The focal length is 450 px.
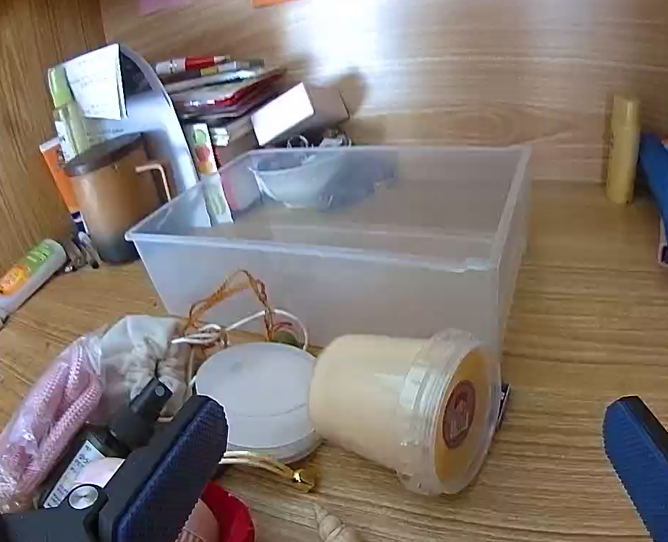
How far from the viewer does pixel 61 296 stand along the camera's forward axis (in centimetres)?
40.8

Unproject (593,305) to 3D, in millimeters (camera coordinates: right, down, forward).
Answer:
(166, 22, 253)

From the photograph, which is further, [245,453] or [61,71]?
[61,71]

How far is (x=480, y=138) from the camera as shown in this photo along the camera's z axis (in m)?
0.423

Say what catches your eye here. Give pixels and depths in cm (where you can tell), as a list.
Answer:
- bagged pink-white cord (53,418)
- white round tin (263,397): 20.9 cm
- clear plastic bin (349,245)

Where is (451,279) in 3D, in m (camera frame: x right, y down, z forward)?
(0.053, 0.004, 0.198)

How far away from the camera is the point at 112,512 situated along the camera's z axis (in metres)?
0.066

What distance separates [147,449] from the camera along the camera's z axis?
8.5cm

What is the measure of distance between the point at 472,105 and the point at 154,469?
1.392 ft

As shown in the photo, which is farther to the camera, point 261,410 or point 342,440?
point 261,410

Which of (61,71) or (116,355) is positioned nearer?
(116,355)

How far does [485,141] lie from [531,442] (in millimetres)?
325

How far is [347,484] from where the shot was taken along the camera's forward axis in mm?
191

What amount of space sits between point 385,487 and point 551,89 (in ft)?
1.234

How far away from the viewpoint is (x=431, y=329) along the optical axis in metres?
0.225

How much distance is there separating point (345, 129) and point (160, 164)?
203 mm

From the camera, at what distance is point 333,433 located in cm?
18.1

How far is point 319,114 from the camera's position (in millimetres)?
416
